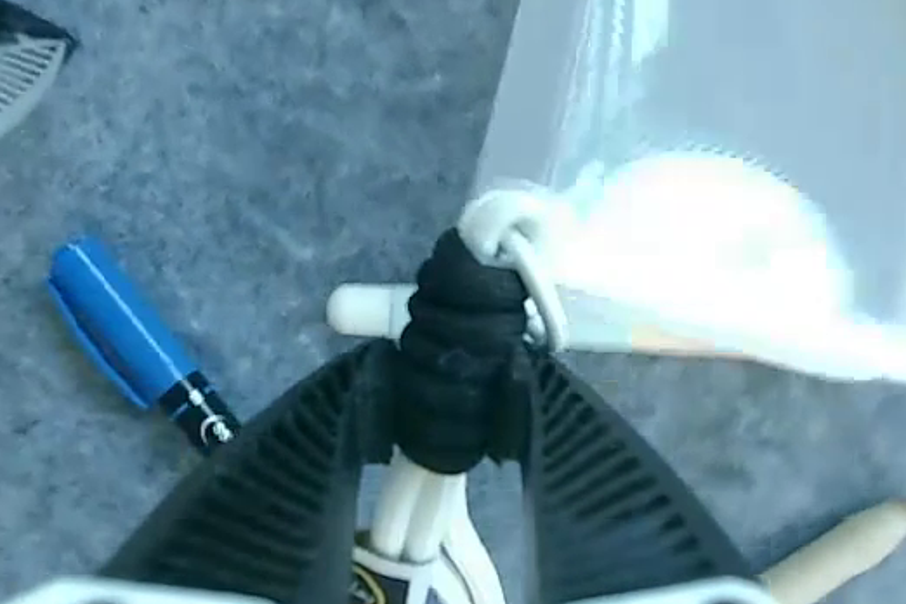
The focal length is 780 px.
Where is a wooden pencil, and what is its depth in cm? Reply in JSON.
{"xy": [830, 552], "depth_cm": 18.7}
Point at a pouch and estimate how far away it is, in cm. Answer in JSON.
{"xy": [761, 58], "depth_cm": 20.7}
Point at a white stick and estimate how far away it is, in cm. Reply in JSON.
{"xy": [365, 308], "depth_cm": 18.2}
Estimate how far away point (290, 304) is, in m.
0.188
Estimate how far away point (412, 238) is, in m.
0.193
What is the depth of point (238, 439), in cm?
10.0
